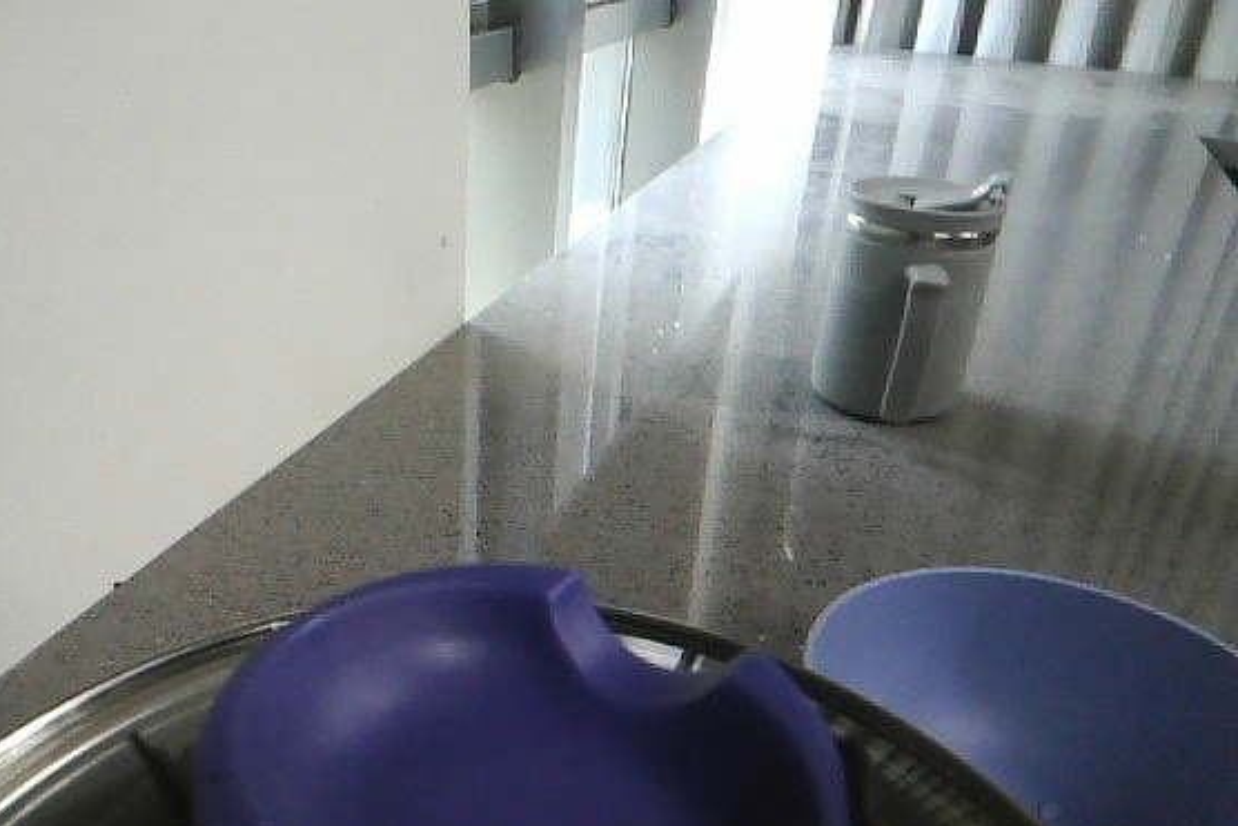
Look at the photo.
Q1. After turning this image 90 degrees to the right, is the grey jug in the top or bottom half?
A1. Bottom.

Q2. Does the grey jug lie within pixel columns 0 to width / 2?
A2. No.

